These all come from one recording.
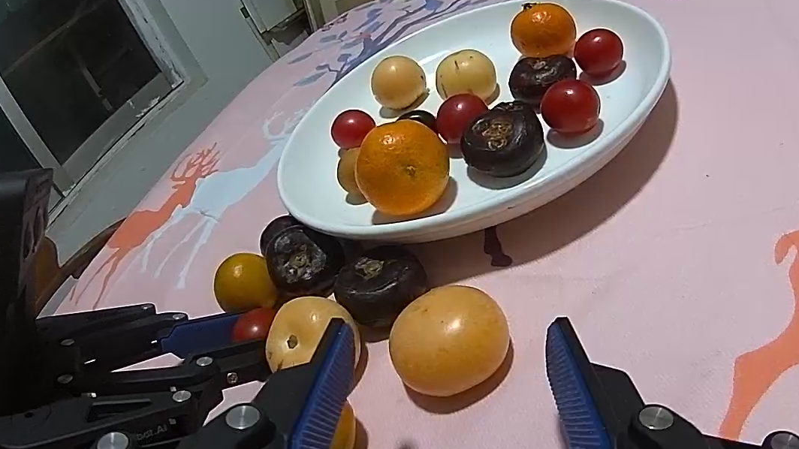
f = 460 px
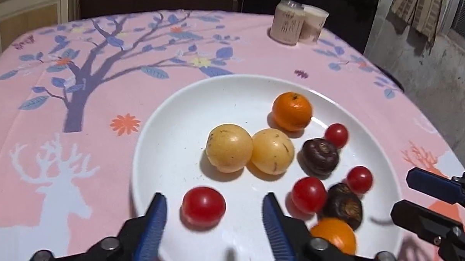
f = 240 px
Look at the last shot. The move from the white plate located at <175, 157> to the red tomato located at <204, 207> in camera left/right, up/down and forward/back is 2.8 cm right, 3.1 cm down and 5.1 cm back.
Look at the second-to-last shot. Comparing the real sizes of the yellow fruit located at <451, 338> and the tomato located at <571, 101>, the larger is the yellow fruit.
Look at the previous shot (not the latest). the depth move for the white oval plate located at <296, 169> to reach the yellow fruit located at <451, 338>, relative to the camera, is closer
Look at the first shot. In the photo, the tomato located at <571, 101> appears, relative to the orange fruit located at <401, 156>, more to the right.
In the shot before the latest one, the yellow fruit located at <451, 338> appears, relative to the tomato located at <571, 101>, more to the left.
